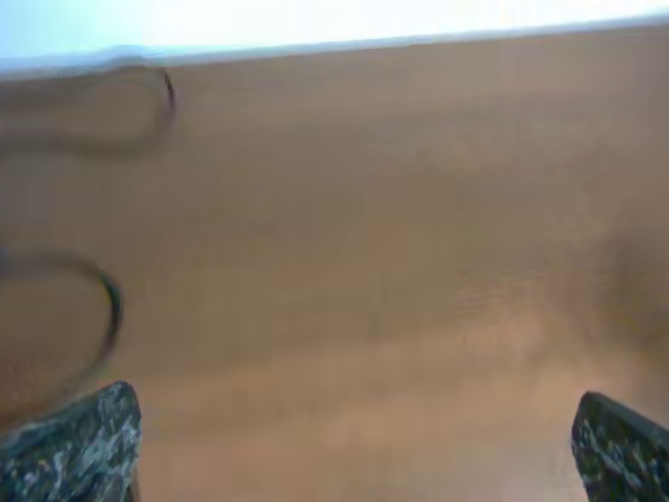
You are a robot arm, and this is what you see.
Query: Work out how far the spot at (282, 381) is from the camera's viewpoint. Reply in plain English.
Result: Measured from the camera, the spot at (282, 381) is 354 mm away.
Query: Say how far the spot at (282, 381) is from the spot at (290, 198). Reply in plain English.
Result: Going straight from the spot at (282, 381) to the spot at (290, 198) covers 181 mm.
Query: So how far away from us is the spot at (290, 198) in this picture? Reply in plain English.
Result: From where the picture was taken, the spot at (290, 198) is about 452 mm away.
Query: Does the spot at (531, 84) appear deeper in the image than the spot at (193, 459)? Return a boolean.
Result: True
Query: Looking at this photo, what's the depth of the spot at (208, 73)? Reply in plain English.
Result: From the lens, the spot at (208, 73) is about 558 mm away.
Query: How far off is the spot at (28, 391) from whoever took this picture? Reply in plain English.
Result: Along the camera's viewing axis, the spot at (28, 391) is 353 mm out.
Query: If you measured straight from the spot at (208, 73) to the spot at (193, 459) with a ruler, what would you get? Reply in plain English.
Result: A string stretched from the spot at (208, 73) to the spot at (193, 459) would measure 434 mm.
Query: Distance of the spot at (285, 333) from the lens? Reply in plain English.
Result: In camera coordinates, the spot at (285, 333) has a depth of 375 mm.
